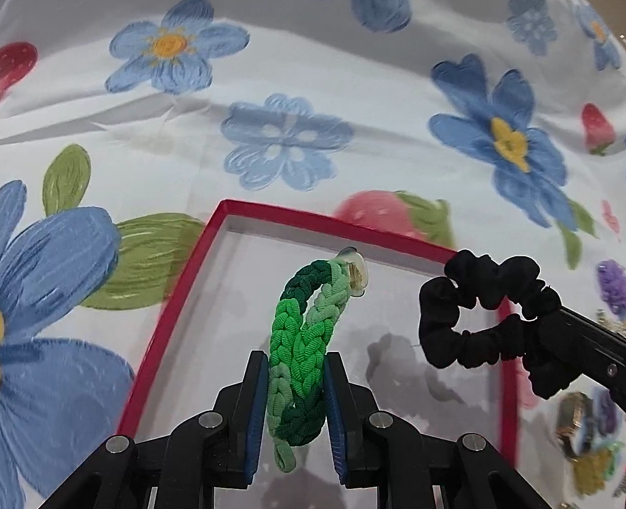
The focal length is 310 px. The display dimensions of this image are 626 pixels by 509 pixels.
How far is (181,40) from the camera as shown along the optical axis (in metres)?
0.231

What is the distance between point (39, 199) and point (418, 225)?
29.8 centimetres

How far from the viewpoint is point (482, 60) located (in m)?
0.302

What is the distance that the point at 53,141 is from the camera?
194 mm

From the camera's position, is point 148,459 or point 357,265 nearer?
point 148,459

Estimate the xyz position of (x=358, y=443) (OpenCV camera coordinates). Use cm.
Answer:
(1.2, 4.7, 6.8)

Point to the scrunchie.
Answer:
(480, 314)

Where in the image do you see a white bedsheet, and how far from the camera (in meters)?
[359, 78], 0.289 meters

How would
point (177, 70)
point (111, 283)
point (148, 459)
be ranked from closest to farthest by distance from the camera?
point (148, 459)
point (111, 283)
point (177, 70)

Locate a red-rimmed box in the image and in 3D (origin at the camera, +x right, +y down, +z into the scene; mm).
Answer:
(168,324), at (-77, 37, 150)

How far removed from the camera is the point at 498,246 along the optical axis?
0.780 ft

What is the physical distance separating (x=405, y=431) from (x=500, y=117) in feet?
1.405

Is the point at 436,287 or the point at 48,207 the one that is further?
the point at 48,207

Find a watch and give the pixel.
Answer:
(575, 423)

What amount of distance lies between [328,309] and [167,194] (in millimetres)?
154

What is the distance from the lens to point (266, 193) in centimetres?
23.3

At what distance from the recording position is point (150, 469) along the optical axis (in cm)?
5.5

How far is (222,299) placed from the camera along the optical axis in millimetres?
180

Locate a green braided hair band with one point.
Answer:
(301, 335)

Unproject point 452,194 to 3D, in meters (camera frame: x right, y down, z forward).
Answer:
(0.123, -0.055, 0.253)

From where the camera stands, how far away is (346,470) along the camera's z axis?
0.062 meters

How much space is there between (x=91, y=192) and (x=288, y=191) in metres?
0.153
